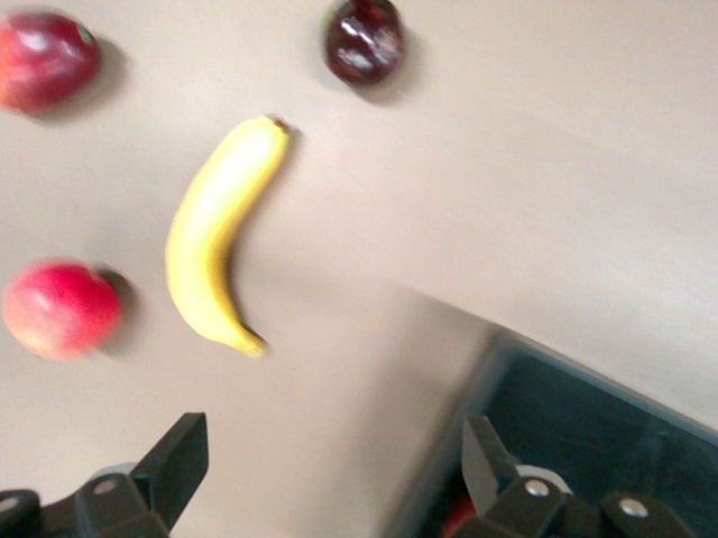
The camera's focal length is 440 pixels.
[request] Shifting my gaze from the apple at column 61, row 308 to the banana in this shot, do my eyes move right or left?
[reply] Right.
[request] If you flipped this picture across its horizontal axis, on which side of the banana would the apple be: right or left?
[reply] Left.
